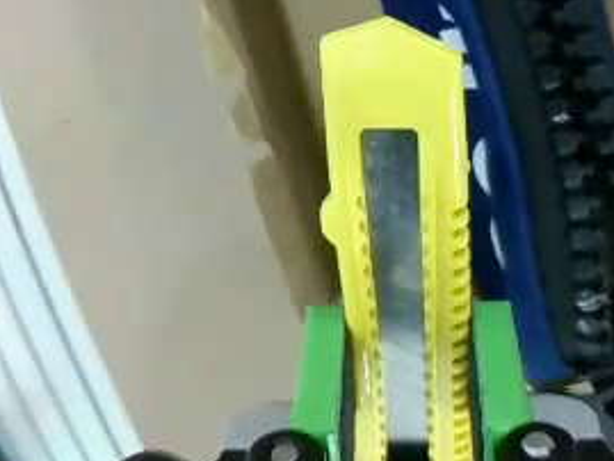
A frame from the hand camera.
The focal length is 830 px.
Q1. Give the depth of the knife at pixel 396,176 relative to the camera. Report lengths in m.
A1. The knife at pixel 396,176 sits about 0.134 meters away.

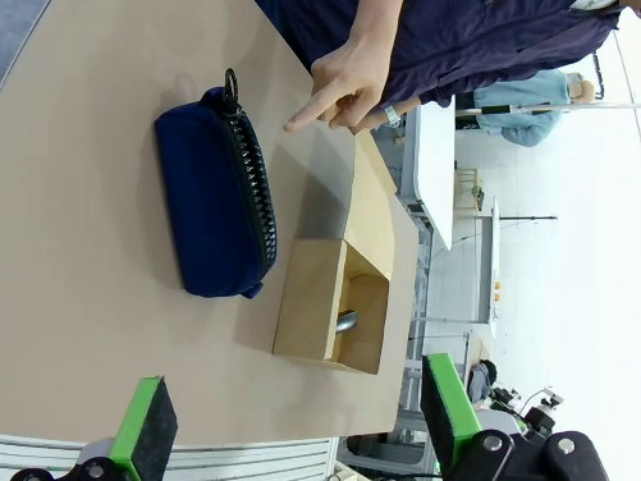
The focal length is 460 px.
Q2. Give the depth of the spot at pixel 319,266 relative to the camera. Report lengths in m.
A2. The spot at pixel 319,266 sits about 0.680 meters away.

